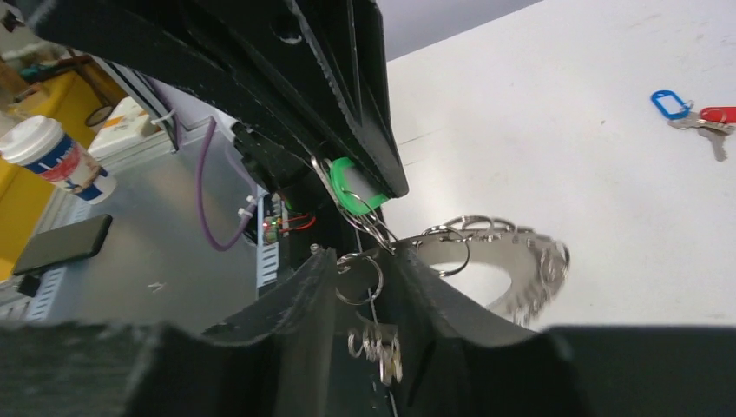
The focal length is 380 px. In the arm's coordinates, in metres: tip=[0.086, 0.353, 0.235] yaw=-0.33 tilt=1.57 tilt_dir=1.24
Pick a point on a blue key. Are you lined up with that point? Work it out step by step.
Blue key: at (673, 102)
Going straight down, the gripper lands at: (453, 391)
Gap right in the picture ≈ 0.281 m
Gap up in the picture ≈ 0.267 m
Picture right, in the arm's axes = (cos(yaw), sin(yaw)) = (cos(-0.33), sin(-0.33)) = (0.946, -0.324)
Picture up, in the arm's axes = (-sin(yaw), cos(yaw)) = (0.324, 0.946)
Move = gap right × picture right + gap up × picture up = 0.281 × (0.946, -0.324) + 0.267 × (0.324, 0.946) = (0.352, 0.162) m
Target = tip + move = (0.086, 0.353) + (0.352, 0.162) = (0.438, 0.515) m
Distance to move = √(0.352² + 0.162²) = 0.387 m
Lined up (within 0.02 m)? 0.387 ≥ 0.02, so no
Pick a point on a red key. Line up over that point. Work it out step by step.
Red key: at (717, 114)
Going straight down, the gripper lands at: (453, 391)
Gap right in the picture ≈ 0.305 m
Gap up in the picture ≈ 0.234 m
Picture right, in the arm's axes = (cos(yaw), sin(yaw)) = (cos(-0.33), sin(-0.33)) = (0.946, -0.324)
Picture up, in the arm's axes = (-sin(yaw), cos(yaw)) = (0.324, 0.946)
Move = gap right × picture right + gap up × picture up = 0.305 × (0.946, -0.324) + 0.234 × (0.324, 0.946) = (0.364, 0.123) m
Target = tip + move = (0.086, 0.353) + (0.364, 0.123) = (0.450, 0.476) m
Distance to move = √(0.364² + 0.123²) = 0.384 m
Already lined up (within 0.02 m)? 0.384 ≥ 0.02, so no
